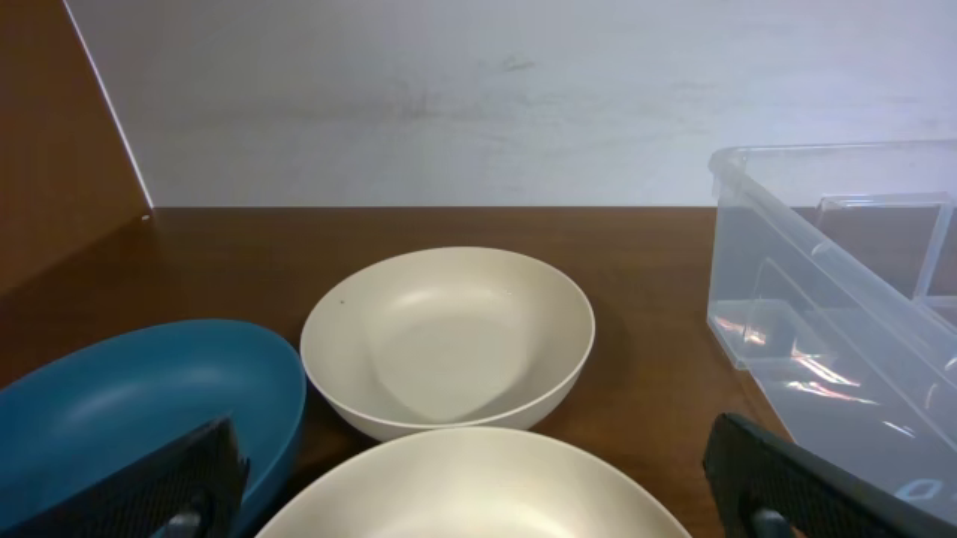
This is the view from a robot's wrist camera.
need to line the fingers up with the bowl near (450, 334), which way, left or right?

left

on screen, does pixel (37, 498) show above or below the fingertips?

below

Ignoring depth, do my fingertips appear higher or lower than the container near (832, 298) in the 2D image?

lower

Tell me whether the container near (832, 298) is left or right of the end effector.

right

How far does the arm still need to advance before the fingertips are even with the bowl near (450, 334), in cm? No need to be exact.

26 cm

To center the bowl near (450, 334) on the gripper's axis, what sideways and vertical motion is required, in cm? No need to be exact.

2 cm left, 15 cm down

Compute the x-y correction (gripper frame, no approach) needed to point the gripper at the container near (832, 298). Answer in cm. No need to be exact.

17 cm right, 4 cm down

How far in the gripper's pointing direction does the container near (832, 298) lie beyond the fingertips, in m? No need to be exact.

0.14 m

